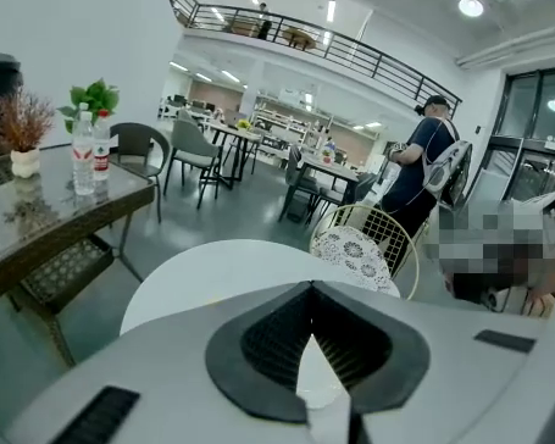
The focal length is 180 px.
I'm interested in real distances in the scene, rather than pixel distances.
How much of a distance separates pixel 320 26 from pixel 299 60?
1.046 meters

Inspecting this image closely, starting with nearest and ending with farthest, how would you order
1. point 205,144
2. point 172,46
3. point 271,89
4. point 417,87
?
point 205,144 < point 172,46 < point 417,87 < point 271,89

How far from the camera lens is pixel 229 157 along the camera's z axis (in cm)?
355.1

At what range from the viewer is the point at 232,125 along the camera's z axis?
2231 mm

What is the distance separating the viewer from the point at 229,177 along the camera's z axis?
245.7 cm

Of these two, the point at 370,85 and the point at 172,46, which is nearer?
the point at 172,46

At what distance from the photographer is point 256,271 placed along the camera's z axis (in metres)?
0.428

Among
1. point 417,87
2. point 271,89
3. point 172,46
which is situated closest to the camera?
point 172,46

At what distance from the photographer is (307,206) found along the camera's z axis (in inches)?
91.88

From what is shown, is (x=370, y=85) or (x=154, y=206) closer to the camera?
(x=154, y=206)

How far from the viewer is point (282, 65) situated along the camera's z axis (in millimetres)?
3223

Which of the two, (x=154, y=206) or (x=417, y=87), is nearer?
(x=154, y=206)

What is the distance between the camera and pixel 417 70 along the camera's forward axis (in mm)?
2652

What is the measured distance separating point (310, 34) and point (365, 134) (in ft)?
9.616

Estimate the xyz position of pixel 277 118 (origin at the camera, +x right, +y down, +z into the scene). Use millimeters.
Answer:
(-60, -2481, 4039)

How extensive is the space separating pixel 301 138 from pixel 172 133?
325.9 centimetres

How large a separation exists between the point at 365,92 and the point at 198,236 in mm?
4289

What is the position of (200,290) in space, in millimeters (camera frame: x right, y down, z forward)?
(-145, 131, 340)

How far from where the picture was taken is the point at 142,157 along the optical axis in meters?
1.347

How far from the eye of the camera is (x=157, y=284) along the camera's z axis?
312mm

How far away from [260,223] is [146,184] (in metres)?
1.394

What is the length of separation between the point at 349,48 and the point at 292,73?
1481 mm

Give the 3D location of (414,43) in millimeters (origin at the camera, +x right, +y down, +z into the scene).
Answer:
(3128, -4219, 2366)
